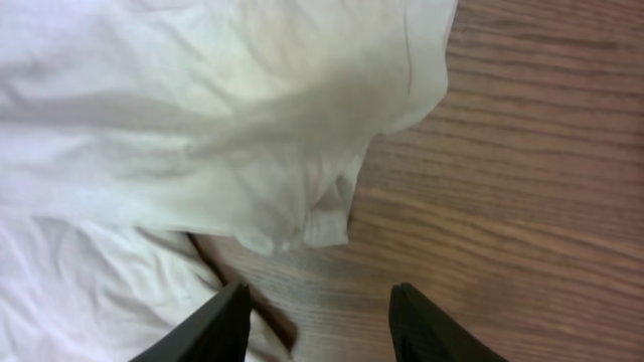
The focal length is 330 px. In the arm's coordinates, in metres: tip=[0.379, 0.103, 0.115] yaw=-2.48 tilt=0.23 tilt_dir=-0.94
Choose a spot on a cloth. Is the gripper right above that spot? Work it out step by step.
Cloth: at (195, 110)
Spot straight below the gripper: (318, 195)
Offset right in the image ≈ -0.079 m
Offset up in the image ≈ 0.054 m
Image right, in the arm's axes = (cos(yaw), sin(yaw)) = (cos(-2.48), sin(-2.48)) = (-0.789, -0.614)
Image up, in the arm's axes = (-sin(yaw), cos(yaw)) = (0.614, -0.789)
Move = offset right * image right + offset up * image up = -0.079 * (-0.789, -0.614) + 0.054 * (0.614, -0.789) = (0.095, 0.006) m
New position = tip + move = (0.379, 0.103) + (0.095, 0.006) = (0.474, 0.109) m
Distance to move = sqrt(0.095^2 + 0.006^2) = 0.095 m
Lined up (within 0.02 m)? 0.095 >= 0.02, so no
